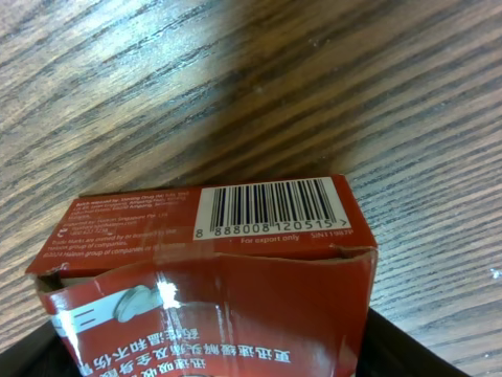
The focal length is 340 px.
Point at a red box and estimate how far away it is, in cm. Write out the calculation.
Location: (204, 281)
Endpoints: (37, 280), (372, 275)
Size in the image = √((372 - 37)² + (280 - 275)²) = 335 px
Physical size ≈ 6.2 cm
Depth = focal length × physical size / size in the image = 340 × 6.2 / 335 = 6.3 cm
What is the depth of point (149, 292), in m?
0.064
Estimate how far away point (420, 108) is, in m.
0.075
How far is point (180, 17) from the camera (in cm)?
6.9
